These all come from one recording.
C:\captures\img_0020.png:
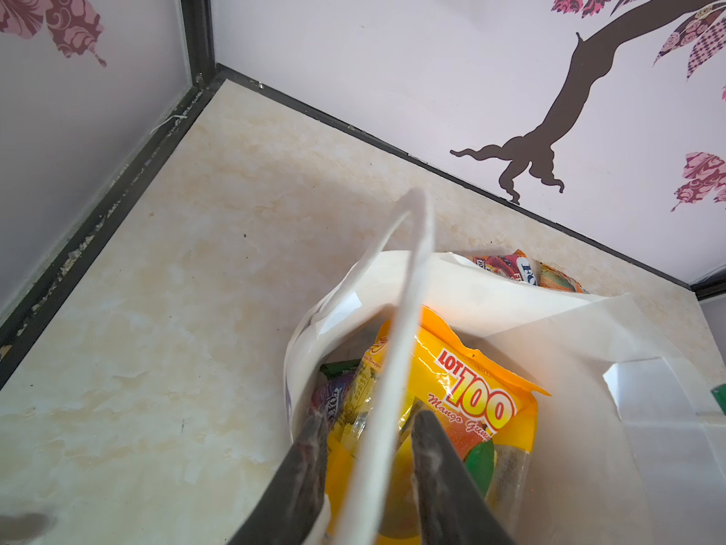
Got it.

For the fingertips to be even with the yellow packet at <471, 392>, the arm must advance 8 cm.
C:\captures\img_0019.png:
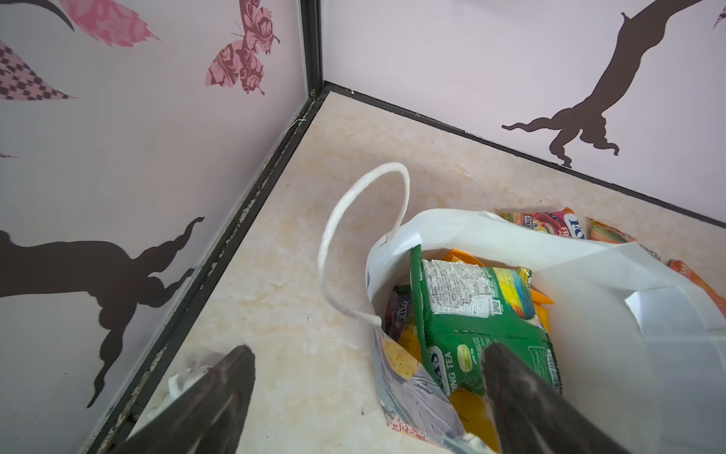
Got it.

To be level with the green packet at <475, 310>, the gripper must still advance 10 cm.
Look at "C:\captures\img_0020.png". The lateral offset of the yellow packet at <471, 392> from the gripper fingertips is 7 cm right.
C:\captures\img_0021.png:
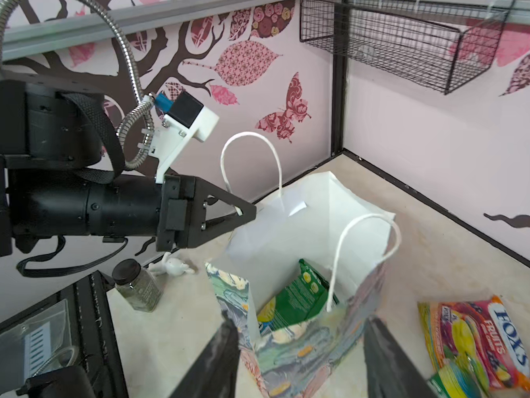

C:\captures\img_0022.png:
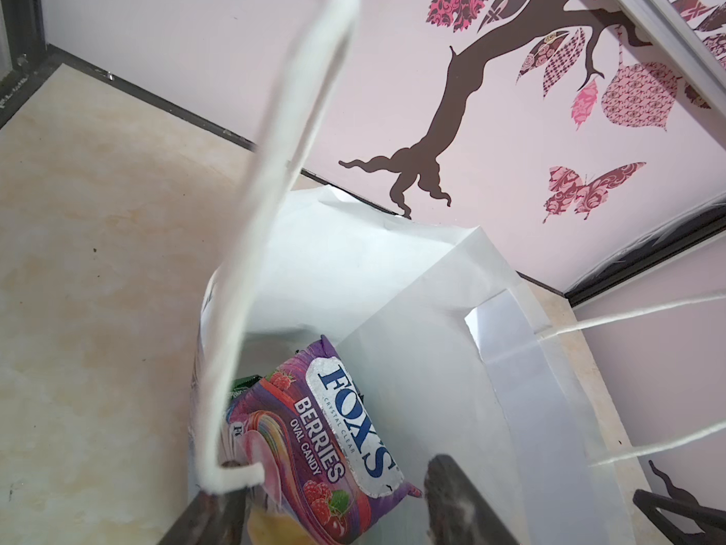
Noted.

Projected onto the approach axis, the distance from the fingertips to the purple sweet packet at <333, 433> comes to 10 cm.
